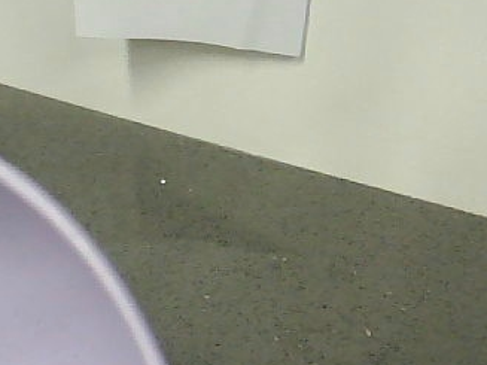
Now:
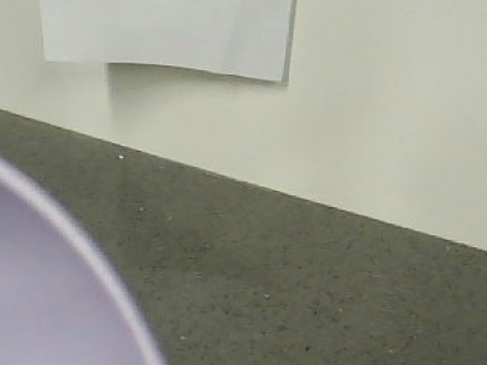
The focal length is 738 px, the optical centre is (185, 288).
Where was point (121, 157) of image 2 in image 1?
[141, 133]
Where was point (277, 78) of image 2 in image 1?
[295, 53]
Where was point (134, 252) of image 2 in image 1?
[158, 220]
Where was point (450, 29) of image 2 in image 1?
[459, 4]
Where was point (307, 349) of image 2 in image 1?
[324, 307]
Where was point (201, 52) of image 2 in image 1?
[222, 30]
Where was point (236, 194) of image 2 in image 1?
[252, 167]
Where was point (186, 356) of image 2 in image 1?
[211, 313]
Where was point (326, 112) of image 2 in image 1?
[340, 86]
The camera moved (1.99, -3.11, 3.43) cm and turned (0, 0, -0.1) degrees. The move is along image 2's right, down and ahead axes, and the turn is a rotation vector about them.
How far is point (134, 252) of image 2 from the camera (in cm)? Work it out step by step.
In image 1: (158, 220)
Lens distortion: small
Without the rotation = (158, 220) rotated by (0, 0, 0.1) degrees = (158, 220)
Parallax in y = 220 − 252 = -32 px
Pixels from centre = 220 − 288 = -68 px
Depth = (focal length × move down − pixels from centre × move ahead) / parallax = (738 × (-3.11) − (-68) × 3.43) / (-32) = (-2295.18 − (-233.24)) / (-32) = -2061.94 / (-32) = 64.4 cm
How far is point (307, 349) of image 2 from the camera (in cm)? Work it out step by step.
In image 1: (324, 307)
Lens distortion: small
Without the rotation = (324, 307) rotated by (0, 0, 0.1) degrees = (324, 307)
Parallax in y = 307 − 349 = -42 px
Pixels from centre = 307 − 288 = 19 px
Depth = (focal length × move down − pixels from centre × move ahead) / parallax = (738 × (-3.11) − 19 × 3.43) / (-42) = (-2295.18 − 65.17) / (-42) = -2360.35 / (-42) = 56.2 cm
